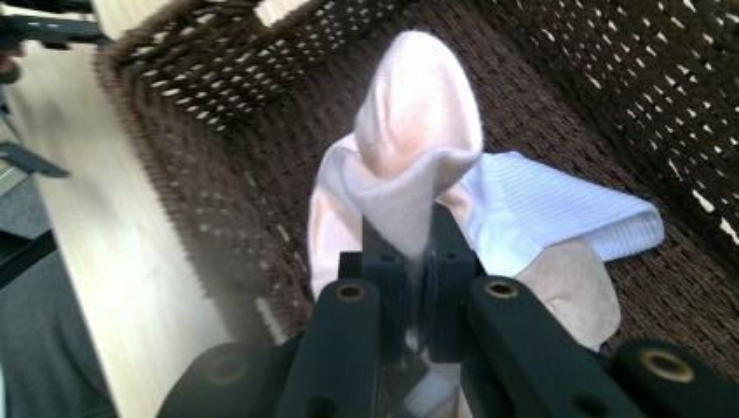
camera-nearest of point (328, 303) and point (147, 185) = point (328, 303)
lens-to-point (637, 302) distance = 0.239 m
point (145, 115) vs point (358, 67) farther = point (358, 67)
